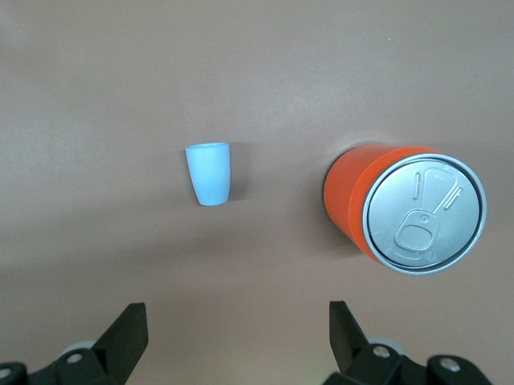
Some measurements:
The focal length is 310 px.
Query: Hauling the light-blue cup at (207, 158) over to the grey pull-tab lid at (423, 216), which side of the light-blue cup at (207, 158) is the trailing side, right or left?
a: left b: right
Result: a
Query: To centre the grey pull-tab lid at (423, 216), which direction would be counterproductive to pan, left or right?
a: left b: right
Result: a
